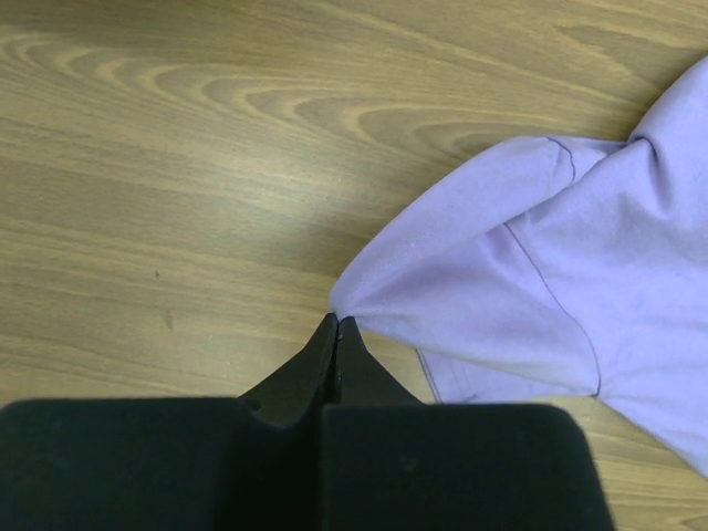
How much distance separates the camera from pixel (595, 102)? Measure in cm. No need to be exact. 25 cm
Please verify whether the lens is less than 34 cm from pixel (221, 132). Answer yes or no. yes
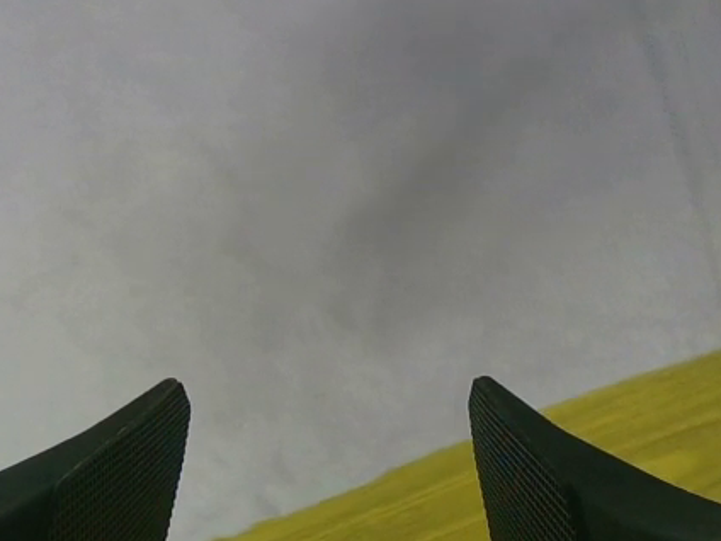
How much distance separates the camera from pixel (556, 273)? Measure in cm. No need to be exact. 20 cm
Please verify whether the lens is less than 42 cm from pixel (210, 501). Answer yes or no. yes
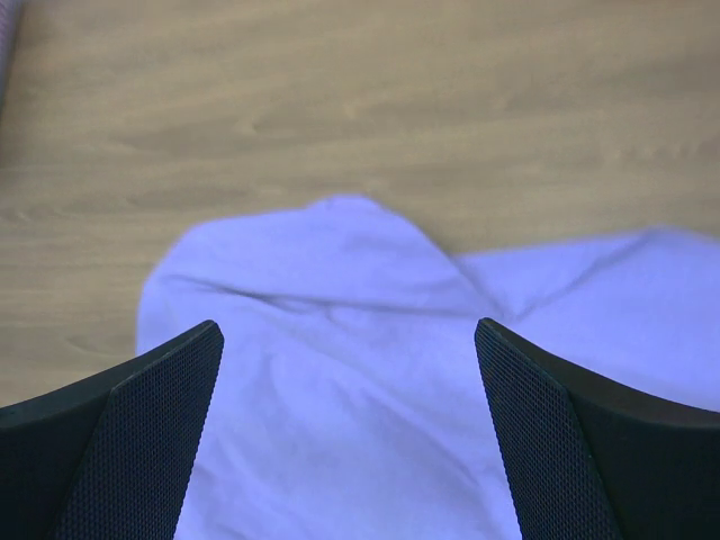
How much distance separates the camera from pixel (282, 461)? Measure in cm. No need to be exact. 36 cm
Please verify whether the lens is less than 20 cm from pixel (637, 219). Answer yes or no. no
